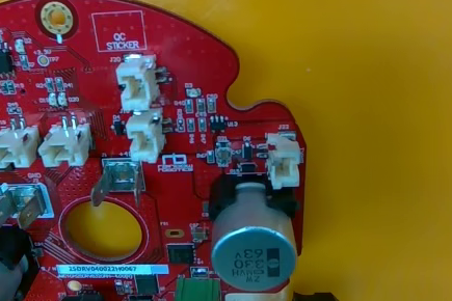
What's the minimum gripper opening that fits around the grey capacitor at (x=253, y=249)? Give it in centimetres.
1.5 cm.
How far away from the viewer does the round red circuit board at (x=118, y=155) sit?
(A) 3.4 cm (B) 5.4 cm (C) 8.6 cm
C
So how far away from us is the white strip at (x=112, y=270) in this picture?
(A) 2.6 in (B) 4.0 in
B
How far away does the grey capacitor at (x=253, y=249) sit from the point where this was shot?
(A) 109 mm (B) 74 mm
B
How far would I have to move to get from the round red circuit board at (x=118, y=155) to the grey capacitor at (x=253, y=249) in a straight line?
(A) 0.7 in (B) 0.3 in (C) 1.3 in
C
